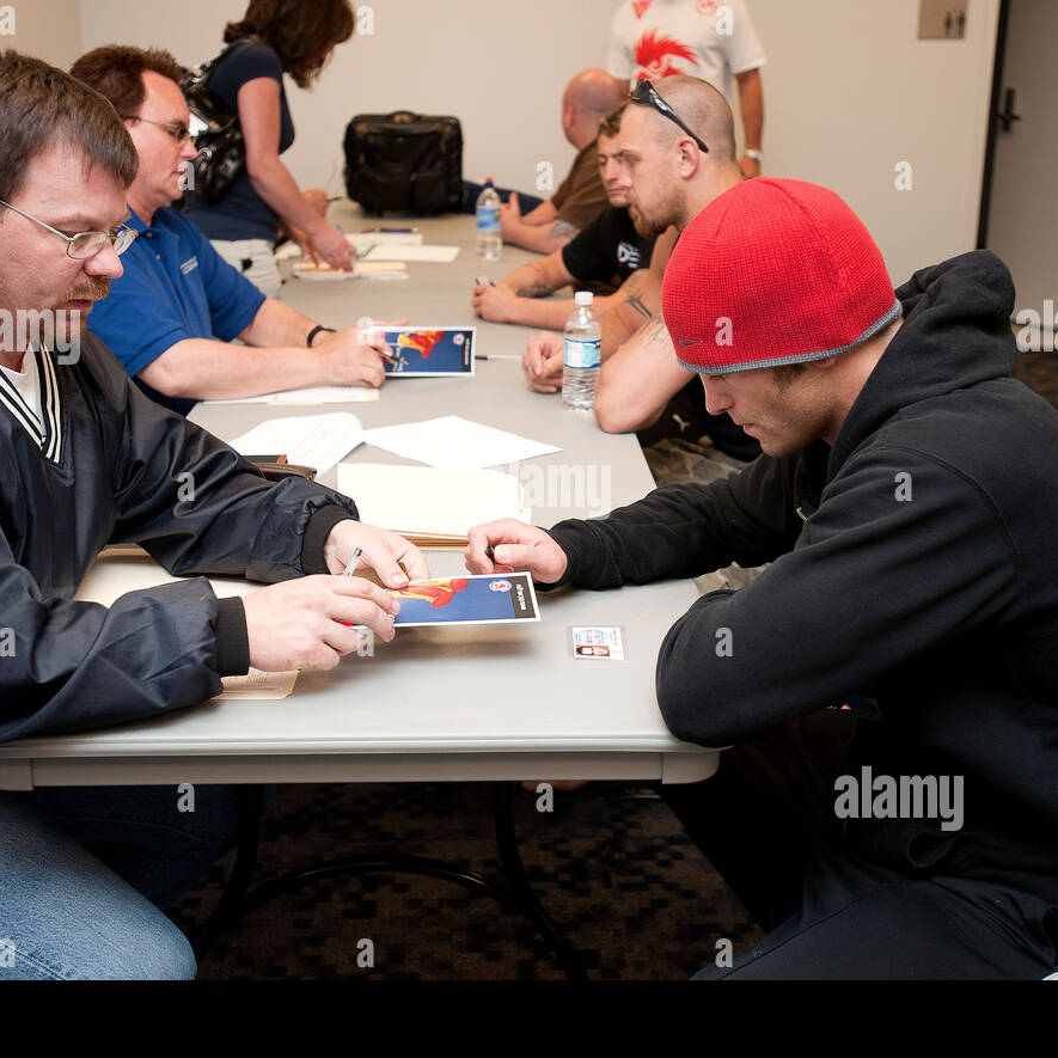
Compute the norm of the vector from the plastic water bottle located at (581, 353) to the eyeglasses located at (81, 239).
3 ft.

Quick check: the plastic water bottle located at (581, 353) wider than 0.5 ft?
No.

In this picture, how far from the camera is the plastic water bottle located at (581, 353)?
9 ft.

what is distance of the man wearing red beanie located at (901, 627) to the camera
6 ft.

